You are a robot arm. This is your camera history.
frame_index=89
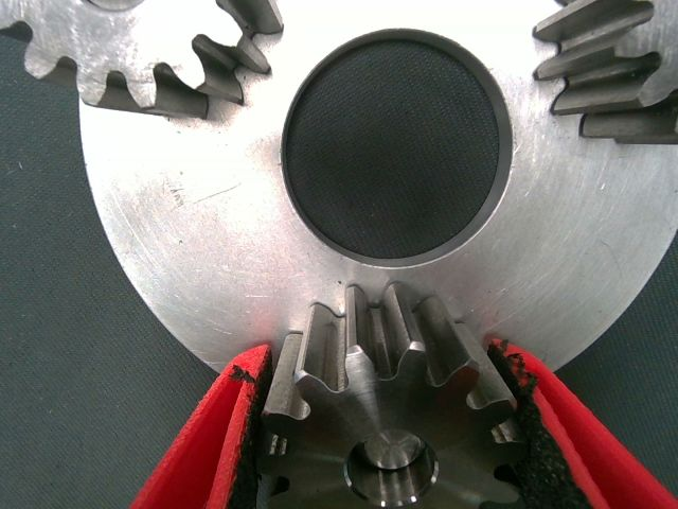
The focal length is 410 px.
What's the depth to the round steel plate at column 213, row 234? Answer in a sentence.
The round steel plate at column 213, row 234 sits 9.3 centimeters from the camera.
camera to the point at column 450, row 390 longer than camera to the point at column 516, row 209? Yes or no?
No.
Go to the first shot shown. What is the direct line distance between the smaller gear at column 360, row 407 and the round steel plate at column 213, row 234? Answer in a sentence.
The estimated distance from the round steel plate at column 213, row 234 to the smaller gear at column 360, row 407 is 5.0 centimeters.
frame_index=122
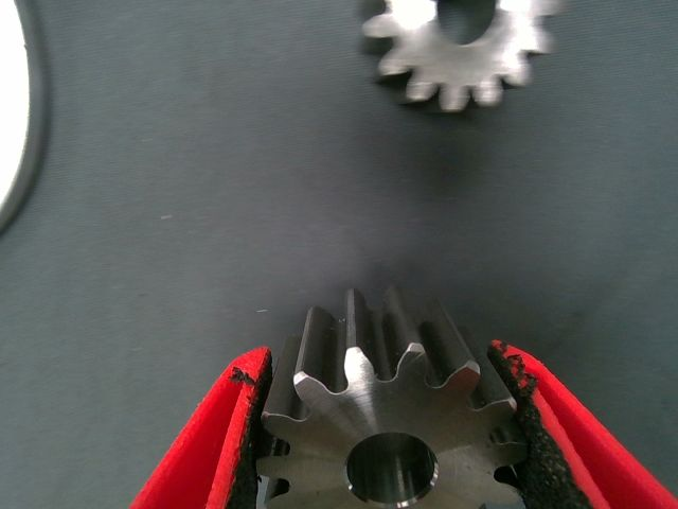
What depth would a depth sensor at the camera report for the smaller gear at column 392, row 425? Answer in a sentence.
The distance between the lens and the smaller gear at column 392, row 425 is 7.2 centimeters.
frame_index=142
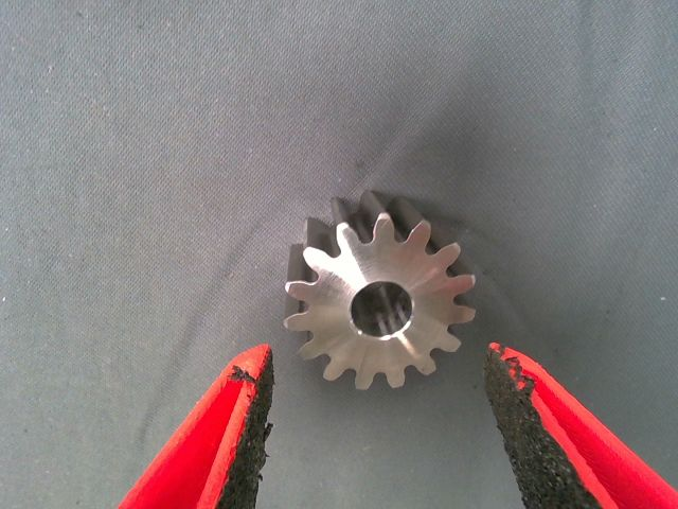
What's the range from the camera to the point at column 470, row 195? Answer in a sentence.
The point at column 470, row 195 lies at roughly 12.2 centimeters from the camera.
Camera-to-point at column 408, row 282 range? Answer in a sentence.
The distance between the lens and the point at column 408, row 282 is 9.6 centimeters.
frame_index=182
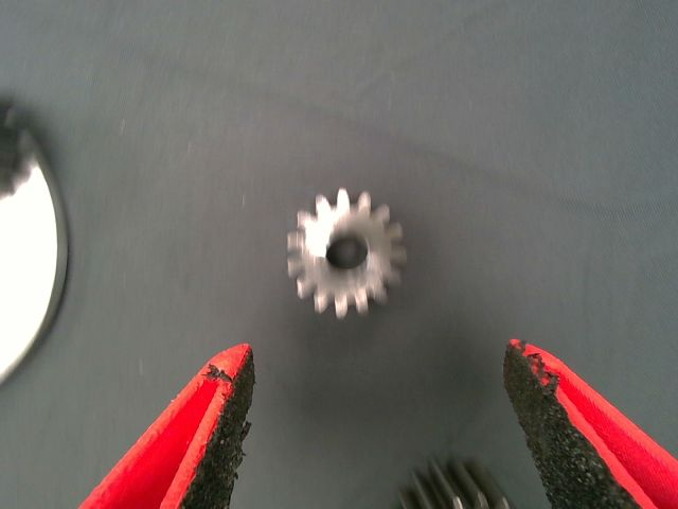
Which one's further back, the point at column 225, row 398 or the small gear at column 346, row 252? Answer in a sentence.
Out of the point at column 225, row 398 and the small gear at column 346, row 252, the one further from the camera is the small gear at column 346, row 252.
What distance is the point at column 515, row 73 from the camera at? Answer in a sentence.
Judging by eye, the point at column 515, row 73 is 17.2 centimeters from the camera.
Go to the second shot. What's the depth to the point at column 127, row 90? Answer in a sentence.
From where the picture was taken, the point at column 127, row 90 is about 10.3 centimeters away.
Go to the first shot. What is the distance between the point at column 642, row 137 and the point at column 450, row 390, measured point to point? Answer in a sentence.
Between the point at column 642, row 137 and the point at column 450, row 390, the distance is 5.6 centimeters.
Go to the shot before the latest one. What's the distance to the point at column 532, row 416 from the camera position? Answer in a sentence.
The point at column 532, row 416 appears at a camera distance of 7.4 centimeters.
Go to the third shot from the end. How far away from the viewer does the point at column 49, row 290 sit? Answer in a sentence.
From the lens, the point at column 49, row 290 is about 11.9 centimeters away.
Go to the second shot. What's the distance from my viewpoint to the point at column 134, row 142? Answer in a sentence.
The depth at the point at column 134, row 142 is 10.7 centimeters.
